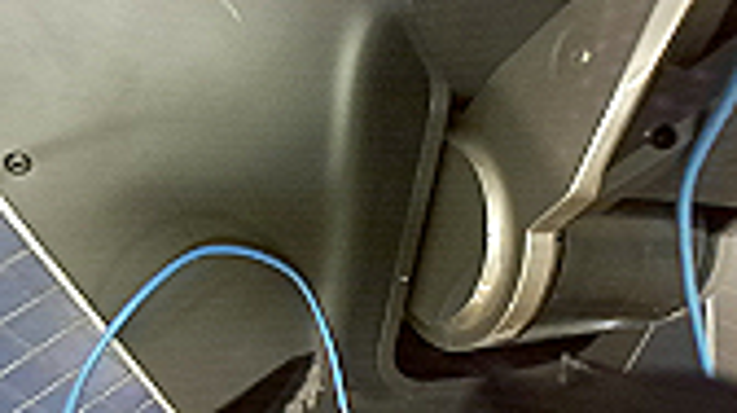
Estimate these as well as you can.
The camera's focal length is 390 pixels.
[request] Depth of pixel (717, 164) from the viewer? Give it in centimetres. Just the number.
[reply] 18.4
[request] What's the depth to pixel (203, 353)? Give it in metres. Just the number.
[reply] 0.229
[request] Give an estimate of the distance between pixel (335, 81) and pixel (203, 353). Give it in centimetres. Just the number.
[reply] 17.5
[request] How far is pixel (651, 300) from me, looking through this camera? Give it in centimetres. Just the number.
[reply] 22.4
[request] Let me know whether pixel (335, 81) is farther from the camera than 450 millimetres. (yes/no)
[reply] no
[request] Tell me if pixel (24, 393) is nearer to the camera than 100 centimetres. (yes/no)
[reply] yes
